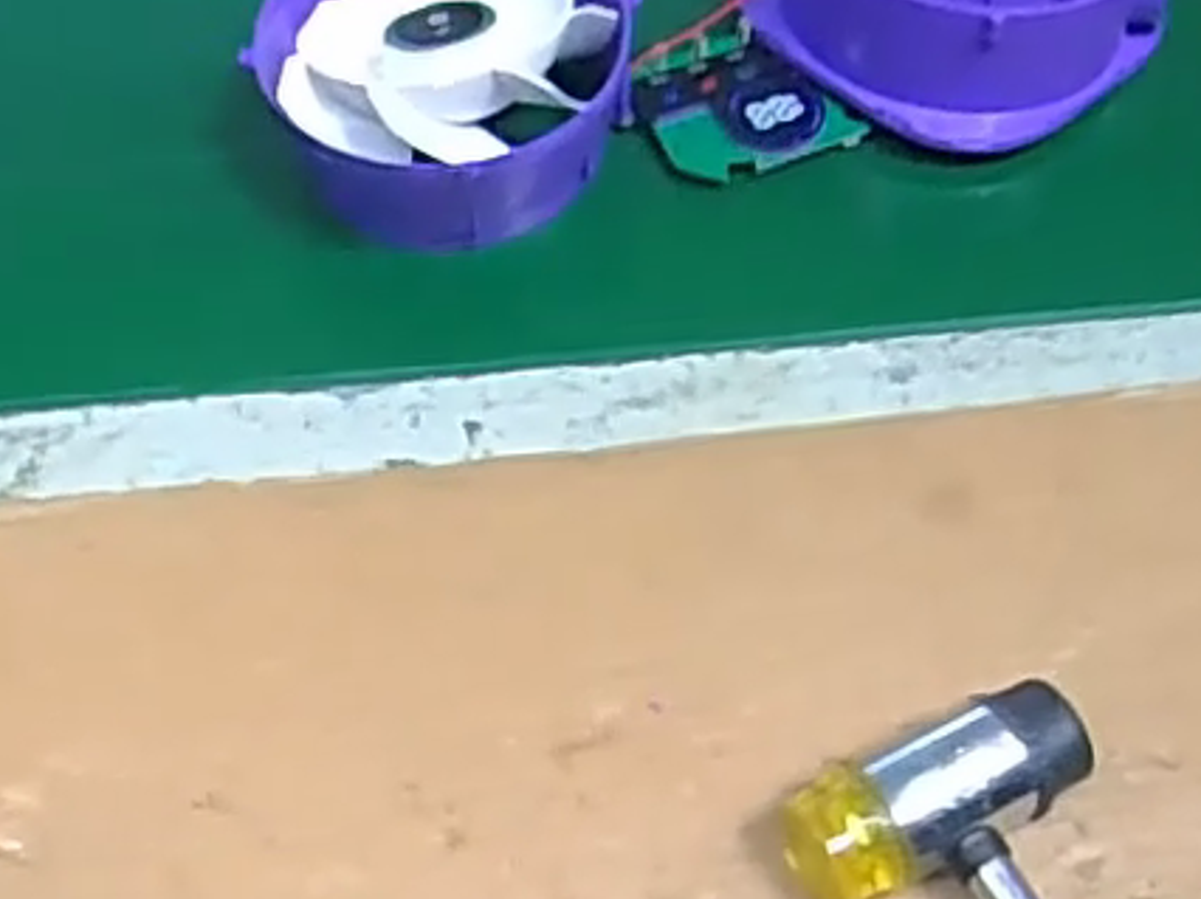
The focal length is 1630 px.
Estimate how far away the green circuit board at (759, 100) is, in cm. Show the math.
Edge pixels: (633, 79), (870, 133)
Physical size ~ 8.7 cm
Apparent size = sqrt((870 - 633)**2 + (133 - 79)**2) = 243 px
Depth = focal length * physical size / apparent size = 1630 * 8.7 / 243 = 58.4 cm
